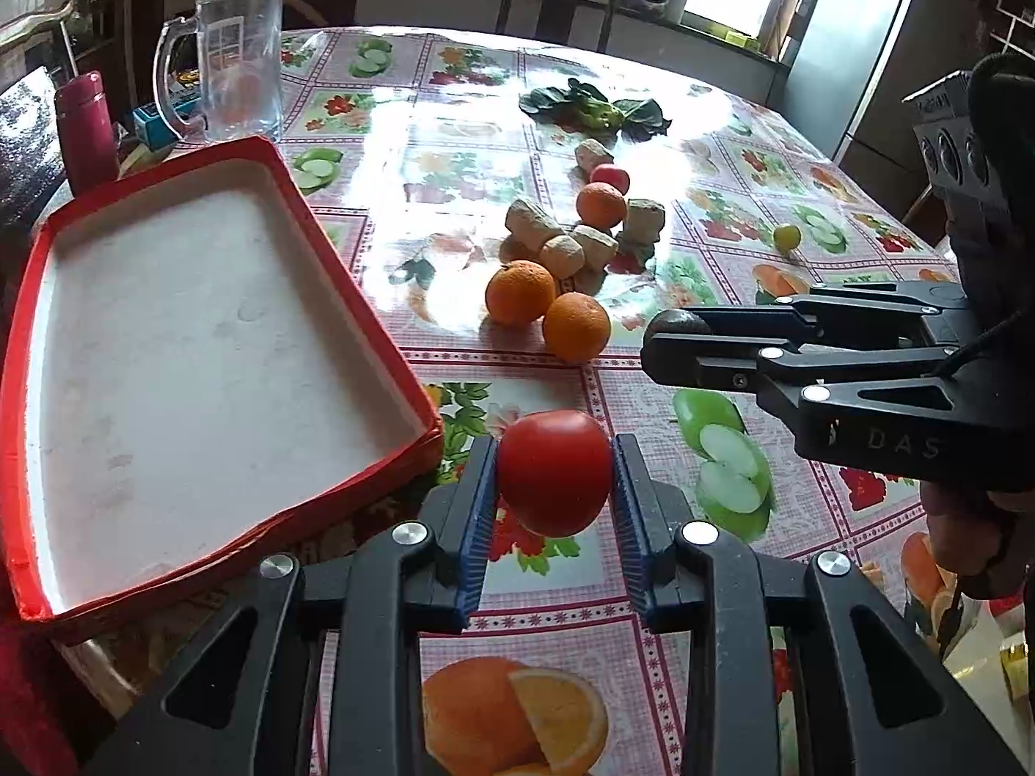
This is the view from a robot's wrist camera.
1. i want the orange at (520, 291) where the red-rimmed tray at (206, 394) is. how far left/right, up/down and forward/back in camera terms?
left by 143 mm; down by 48 mm; back by 60 mm
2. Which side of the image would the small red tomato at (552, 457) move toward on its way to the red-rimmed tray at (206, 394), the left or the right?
left
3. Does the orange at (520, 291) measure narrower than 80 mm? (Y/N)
Y
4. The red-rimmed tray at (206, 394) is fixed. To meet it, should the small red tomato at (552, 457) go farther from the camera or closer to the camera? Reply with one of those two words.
farther
